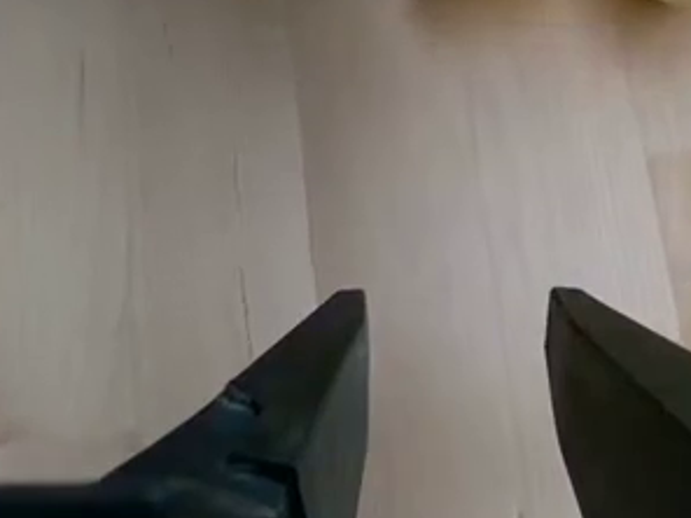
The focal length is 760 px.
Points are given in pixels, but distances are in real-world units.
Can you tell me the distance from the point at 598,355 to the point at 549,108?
0.135 meters

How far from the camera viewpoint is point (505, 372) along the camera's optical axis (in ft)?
0.631

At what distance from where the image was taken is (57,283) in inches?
7.78

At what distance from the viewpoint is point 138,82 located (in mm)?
207

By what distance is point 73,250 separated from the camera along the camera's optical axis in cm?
19.9

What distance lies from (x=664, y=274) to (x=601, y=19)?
74 millimetres

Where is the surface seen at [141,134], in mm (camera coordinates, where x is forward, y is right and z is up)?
(204, -55, 34)

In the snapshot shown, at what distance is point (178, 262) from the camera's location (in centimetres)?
19.8

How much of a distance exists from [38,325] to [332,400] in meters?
0.143

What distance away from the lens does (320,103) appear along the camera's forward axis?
20.5 cm

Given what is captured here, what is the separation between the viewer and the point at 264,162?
0.203 m

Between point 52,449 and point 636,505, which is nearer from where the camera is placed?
point 636,505

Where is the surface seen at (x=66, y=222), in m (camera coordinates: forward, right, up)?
(0.200, -0.072, 0.010)

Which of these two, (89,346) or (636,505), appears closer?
(636,505)

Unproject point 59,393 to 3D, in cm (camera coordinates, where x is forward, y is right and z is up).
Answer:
(19.3, -7.0, -3.3)

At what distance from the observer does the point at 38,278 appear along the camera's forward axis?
198mm

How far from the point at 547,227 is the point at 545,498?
6.8 cm

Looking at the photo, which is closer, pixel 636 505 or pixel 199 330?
pixel 636 505

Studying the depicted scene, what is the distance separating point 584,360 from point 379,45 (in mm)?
141

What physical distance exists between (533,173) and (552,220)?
1.4 cm

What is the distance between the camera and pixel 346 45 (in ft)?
0.683
